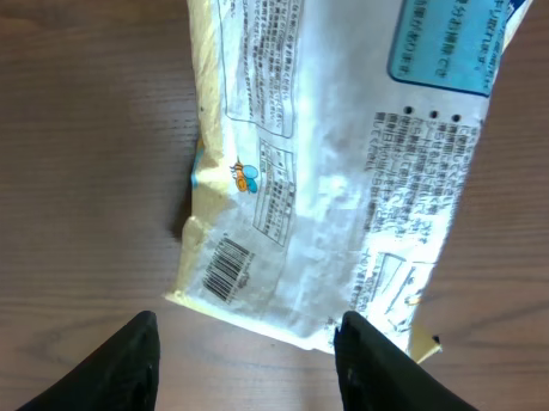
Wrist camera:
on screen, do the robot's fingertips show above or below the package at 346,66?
In the photo, the robot's fingertips are below the package at 346,66.
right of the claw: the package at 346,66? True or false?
True
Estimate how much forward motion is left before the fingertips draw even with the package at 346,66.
That'd be 4.4 cm.
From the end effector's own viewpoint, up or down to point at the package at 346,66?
Move the hand up.
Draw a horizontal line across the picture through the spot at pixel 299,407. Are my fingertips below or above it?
In the picture, the fingertips are above the spot at pixel 299,407.
